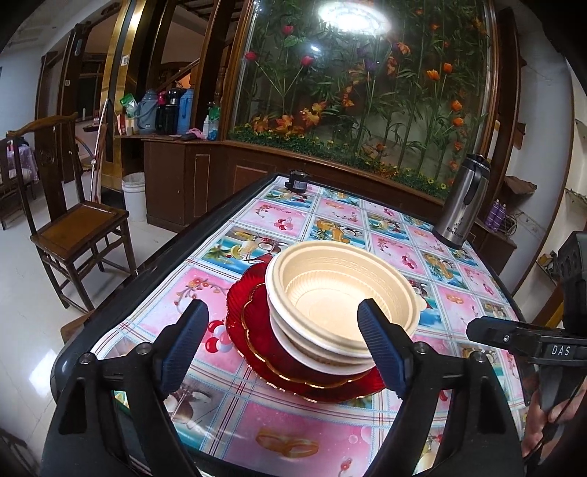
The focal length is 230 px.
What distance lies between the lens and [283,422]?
152 millimetres

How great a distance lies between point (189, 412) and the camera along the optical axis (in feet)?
0.461

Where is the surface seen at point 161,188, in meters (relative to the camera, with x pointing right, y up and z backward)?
(-0.916, 0.395, -1.511)

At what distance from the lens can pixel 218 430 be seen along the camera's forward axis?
0.134 metres

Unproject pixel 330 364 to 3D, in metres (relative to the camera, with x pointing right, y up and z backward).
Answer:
(0.039, -0.100, -0.161)

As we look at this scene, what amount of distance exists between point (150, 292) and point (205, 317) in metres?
0.198

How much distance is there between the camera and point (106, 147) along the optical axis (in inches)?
59.77

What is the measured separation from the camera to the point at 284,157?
1.382m

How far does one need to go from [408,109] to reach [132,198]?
2205 mm

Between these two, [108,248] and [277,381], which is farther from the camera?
[108,248]

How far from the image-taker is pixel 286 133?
1.355m

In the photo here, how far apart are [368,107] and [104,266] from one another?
6.530 feet

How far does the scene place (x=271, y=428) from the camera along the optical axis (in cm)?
14.5

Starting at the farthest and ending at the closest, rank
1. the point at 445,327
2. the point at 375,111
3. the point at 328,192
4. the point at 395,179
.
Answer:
1. the point at 395,179
2. the point at 375,111
3. the point at 328,192
4. the point at 445,327

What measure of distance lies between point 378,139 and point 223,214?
1260mm

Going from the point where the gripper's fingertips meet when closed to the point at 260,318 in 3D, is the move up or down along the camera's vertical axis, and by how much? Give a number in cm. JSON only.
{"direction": "down", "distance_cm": 4.8}

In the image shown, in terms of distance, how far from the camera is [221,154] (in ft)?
4.771

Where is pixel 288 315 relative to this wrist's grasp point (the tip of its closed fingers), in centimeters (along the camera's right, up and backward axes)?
(0.5, -1.8, -2.4)

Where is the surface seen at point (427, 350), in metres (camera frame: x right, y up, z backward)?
(0.055, -0.042, -0.065)

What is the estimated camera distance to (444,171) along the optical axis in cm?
125.2

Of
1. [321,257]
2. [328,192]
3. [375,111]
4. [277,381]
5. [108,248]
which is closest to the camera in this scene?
[277,381]

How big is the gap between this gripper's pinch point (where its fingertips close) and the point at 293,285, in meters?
0.102

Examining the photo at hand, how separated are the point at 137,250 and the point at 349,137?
165.1 centimetres

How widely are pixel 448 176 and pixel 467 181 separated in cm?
103.8

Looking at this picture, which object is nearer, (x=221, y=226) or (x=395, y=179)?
(x=221, y=226)

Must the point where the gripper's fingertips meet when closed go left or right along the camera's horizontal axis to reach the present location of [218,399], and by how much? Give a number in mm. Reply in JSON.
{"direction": "left", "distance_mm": 56}

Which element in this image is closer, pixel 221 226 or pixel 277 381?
pixel 277 381
